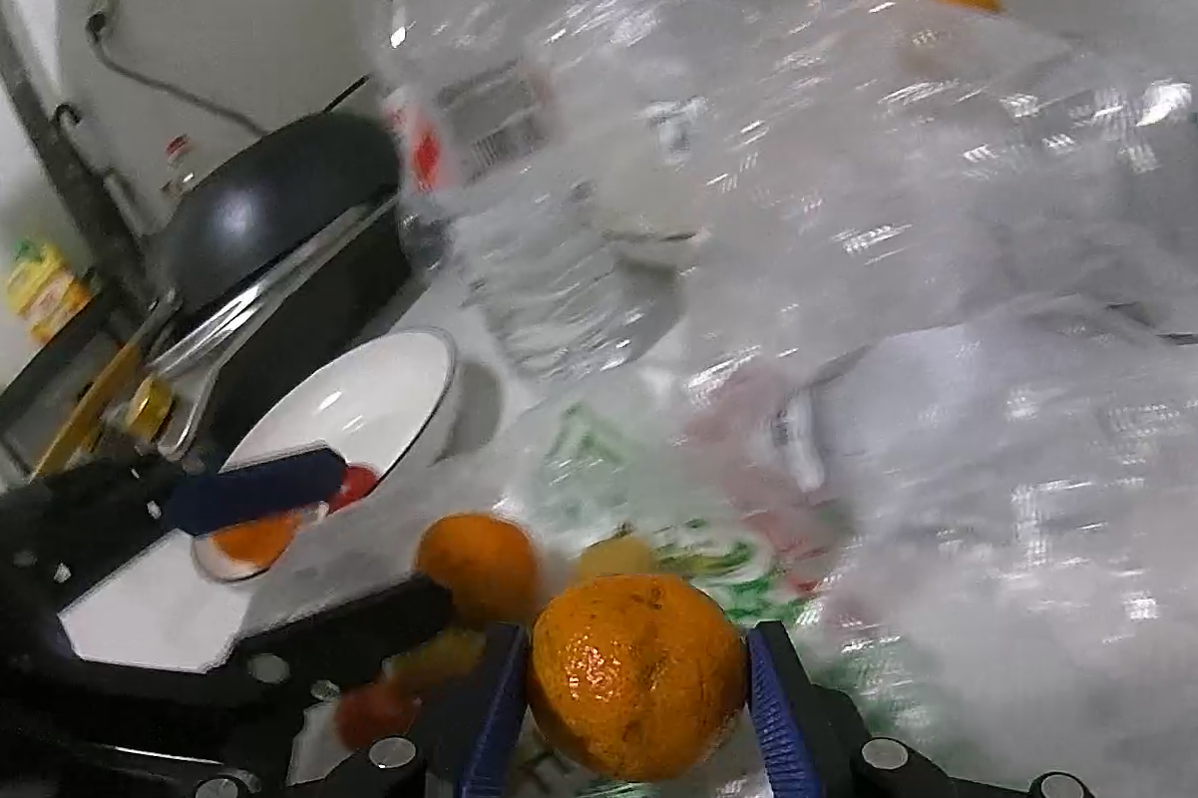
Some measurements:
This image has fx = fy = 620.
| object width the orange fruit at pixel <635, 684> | 4 centimetres |
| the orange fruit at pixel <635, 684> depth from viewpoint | 10 centimetres |
